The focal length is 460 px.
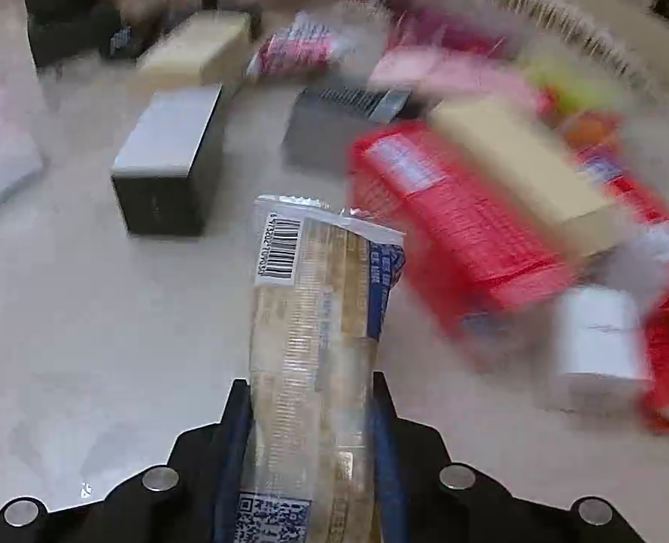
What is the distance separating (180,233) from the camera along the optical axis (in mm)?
208

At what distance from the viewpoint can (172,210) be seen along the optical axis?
0.199 m

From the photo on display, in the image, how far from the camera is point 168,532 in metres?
0.066

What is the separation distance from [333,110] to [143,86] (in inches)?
5.19

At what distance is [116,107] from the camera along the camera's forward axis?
0.993 feet

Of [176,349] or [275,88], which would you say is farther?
[275,88]

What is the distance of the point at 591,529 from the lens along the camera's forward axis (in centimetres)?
5.9

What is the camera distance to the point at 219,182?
243 millimetres

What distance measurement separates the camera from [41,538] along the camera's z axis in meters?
0.056

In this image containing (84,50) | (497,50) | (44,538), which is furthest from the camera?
(84,50)

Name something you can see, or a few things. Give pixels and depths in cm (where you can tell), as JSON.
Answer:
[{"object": "marble table", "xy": [7, 337], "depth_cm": 16.6}, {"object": "dark box", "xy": [173, 162], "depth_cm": 18.6}, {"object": "clear snack wrapper", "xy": [317, 337]}]

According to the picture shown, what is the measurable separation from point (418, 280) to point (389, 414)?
9.7cm

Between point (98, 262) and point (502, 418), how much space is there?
19.0 cm

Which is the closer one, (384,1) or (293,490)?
(293,490)

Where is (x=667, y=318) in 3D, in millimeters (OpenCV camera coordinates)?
(144, 19, 161)

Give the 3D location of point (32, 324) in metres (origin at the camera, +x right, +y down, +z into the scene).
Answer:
(-0.133, 0.023, 0.173)

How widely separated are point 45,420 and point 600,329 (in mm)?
214

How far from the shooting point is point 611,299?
16.4cm
